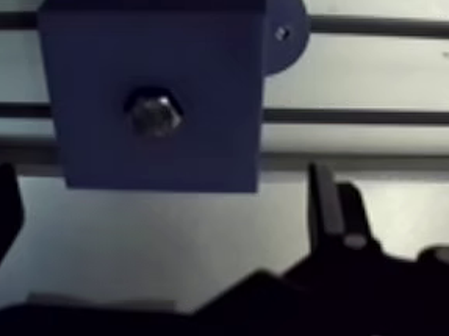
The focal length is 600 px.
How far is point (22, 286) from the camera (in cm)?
34.8
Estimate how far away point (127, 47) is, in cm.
18.9
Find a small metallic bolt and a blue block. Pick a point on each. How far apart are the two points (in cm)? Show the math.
Small metallic bolt: pixel (155, 113), depth ≈ 20.0 cm
Blue block: pixel (150, 11), depth ≈ 18.3 cm
Gap in the image plane ≈ 3.2 cm
Depth gap = 20.0 - 18.3 = 1.7 cm
Total distance = sqrt(gap in the image plane^2 + depth gap^2) = sqrt(3.2^2 + 1.7^2) = 3.6 cm
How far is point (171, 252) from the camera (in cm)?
33.2
